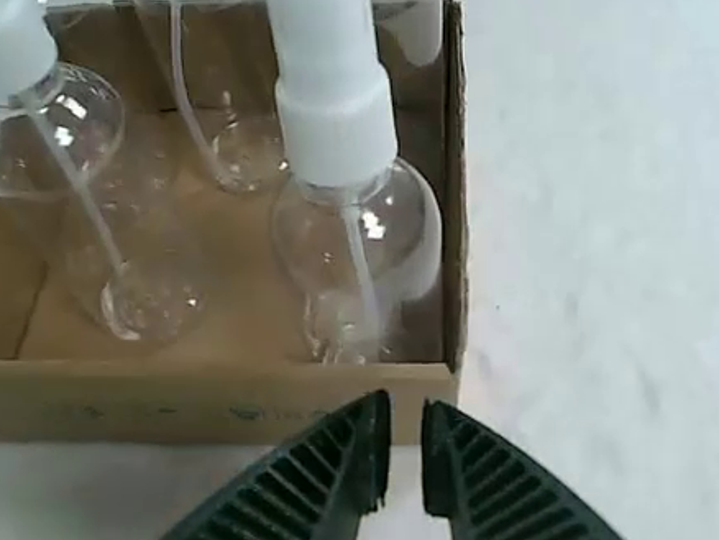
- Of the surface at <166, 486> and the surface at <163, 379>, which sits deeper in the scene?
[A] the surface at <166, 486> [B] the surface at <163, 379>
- A
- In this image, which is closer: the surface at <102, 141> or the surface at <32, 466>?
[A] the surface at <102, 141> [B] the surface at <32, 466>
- A
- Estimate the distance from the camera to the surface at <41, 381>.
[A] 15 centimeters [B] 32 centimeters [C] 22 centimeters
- C
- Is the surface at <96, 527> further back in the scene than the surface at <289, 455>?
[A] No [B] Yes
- B
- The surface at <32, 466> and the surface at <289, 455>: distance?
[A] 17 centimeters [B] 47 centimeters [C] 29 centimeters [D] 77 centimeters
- A
